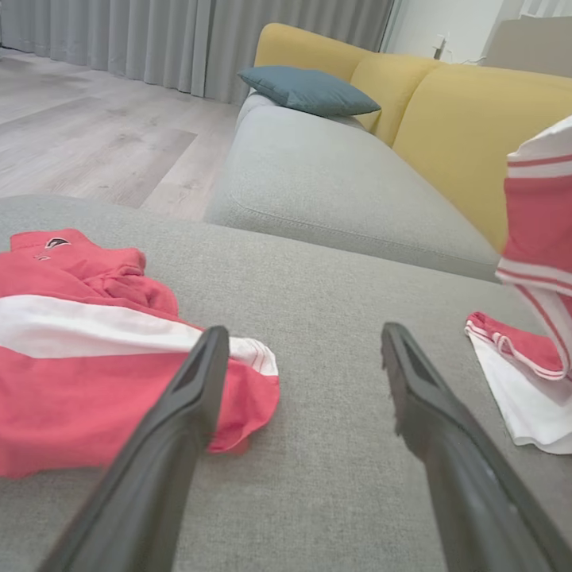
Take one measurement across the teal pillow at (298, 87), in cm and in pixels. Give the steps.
Actual size ≈ 64.3 cm
Opposite edges: (239, 73), (380, 108)
Size in the image = √((380 − 239)² + (108 − 73)²) = 145 px
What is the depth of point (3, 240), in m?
0.323
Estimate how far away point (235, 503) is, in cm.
18.7
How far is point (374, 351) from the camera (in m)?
0.300
